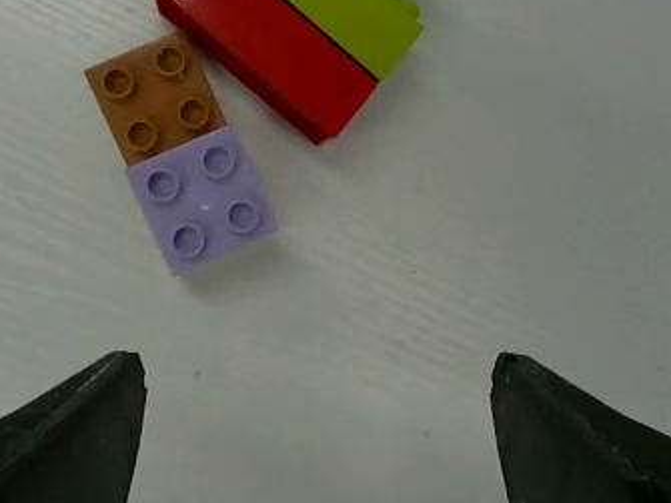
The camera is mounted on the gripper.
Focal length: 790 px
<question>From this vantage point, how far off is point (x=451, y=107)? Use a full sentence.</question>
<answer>The camera is separated from point (x=451, y=107) by 24.8 centimetres.</answer>
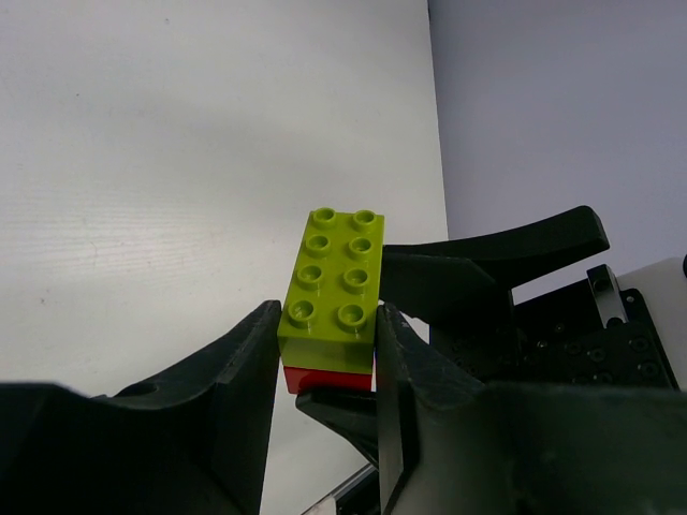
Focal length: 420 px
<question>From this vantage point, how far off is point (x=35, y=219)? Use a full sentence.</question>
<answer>The camera is separated from point (x=35, y=219) by 27.1 centimetres.</answer>
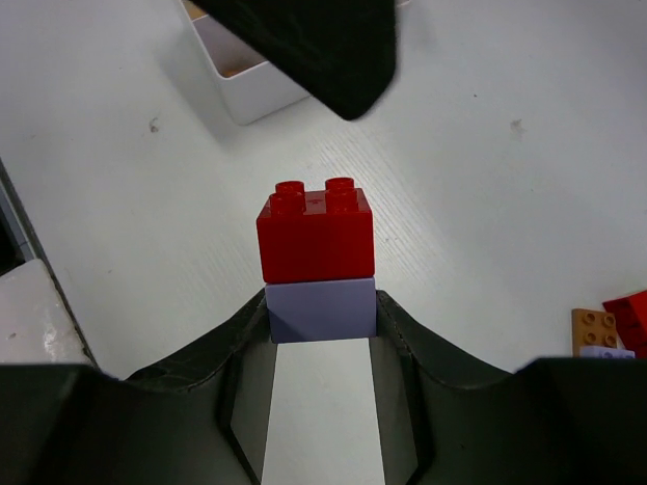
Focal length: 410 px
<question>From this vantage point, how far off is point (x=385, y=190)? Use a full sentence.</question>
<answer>The camera is separated from point (x=385, y=190) by 37.8 centimetres.</answer>
